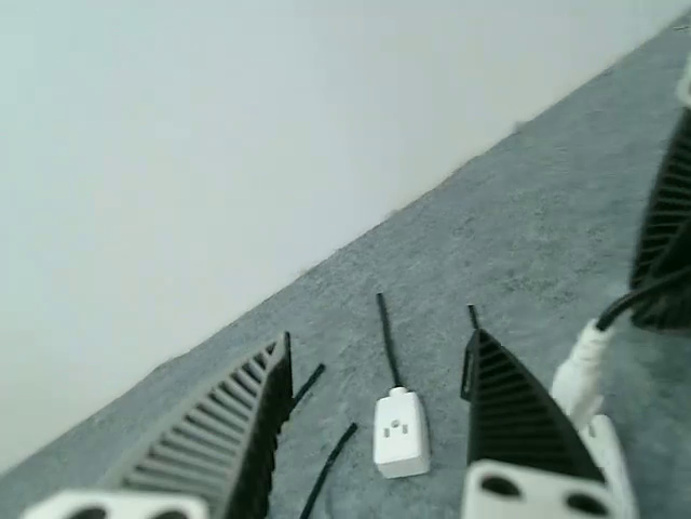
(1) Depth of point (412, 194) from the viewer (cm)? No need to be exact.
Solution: The depth is 56 cm.
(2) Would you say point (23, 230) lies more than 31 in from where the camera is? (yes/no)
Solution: no
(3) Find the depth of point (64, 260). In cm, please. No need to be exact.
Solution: 45 cm.
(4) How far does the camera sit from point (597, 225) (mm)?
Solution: I'd estimate 391 mm.
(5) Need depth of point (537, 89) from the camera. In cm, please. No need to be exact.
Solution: Estimated at 58 cm.
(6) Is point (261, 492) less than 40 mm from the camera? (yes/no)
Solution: no
